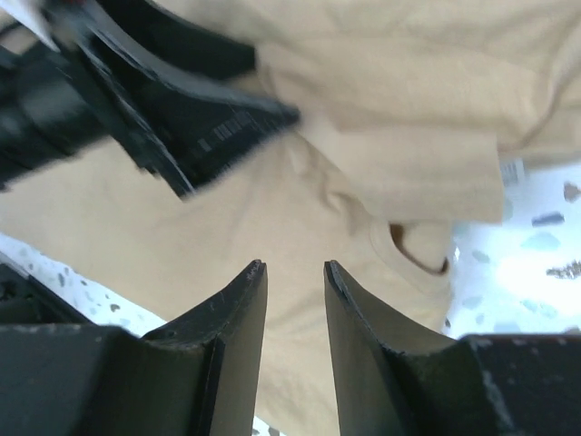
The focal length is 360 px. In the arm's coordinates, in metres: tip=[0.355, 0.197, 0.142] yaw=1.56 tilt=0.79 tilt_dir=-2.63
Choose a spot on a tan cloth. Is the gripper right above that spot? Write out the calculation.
Tan cloth: at (412, 91)
Going straight down, the gripper lands at: (369, 218)
Gap right in the picture ≈ 0.021 m
Gap up in the picture ≈ 0.084 m
Picture right, in the arm's axes = (cos(yaw), sin(yaw)) = (cos(1.56), sin(1.56)) = (0.011, 1.000)
Picture up, in the arm's axes = (-sin(yaw), cos(yaw)) = (-1.000, 0.011)
Move = gap right × picture right + gap up × picture up = 0.021 × (0.011, 1.000) + 0.084 × (-1.000, 0.011) = (-0.084, 0.022) m
New position = tip + move = (0.355, 0.197) + (-0.084, 0.022) = (0.271, 0.219) m
Length of the move = √((-0.084)² + 0.022²) = 0.087 m
Lined up (within 0.02 m)? 0.087 ≥ 0.02, so no
